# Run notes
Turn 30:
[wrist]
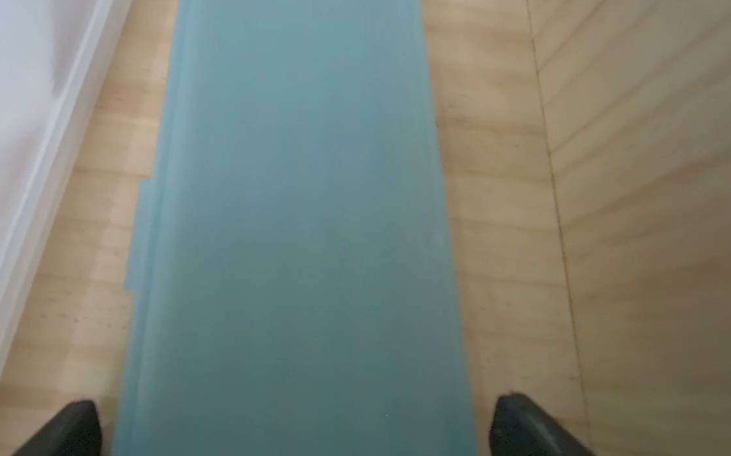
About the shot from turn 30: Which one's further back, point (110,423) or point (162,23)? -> point (162,23)
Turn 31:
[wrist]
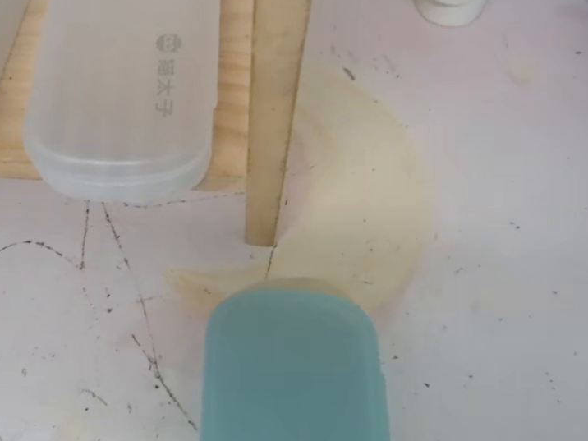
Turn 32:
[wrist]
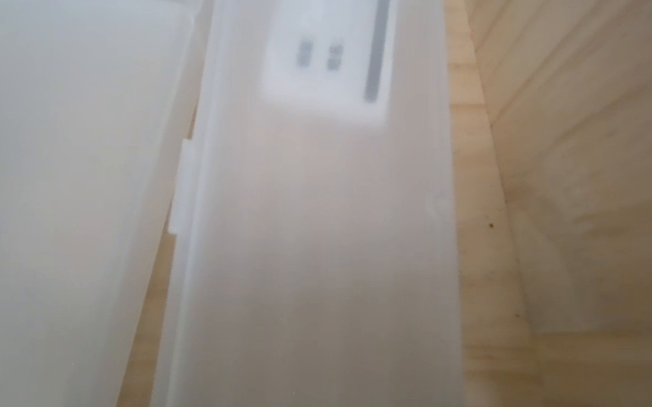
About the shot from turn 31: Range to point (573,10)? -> 14.3 inches
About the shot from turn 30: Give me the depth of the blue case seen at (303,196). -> 4.3 inches
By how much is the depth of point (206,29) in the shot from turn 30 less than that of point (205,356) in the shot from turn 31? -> 4.8 inches
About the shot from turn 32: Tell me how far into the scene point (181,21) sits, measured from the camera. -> 4.3 inches
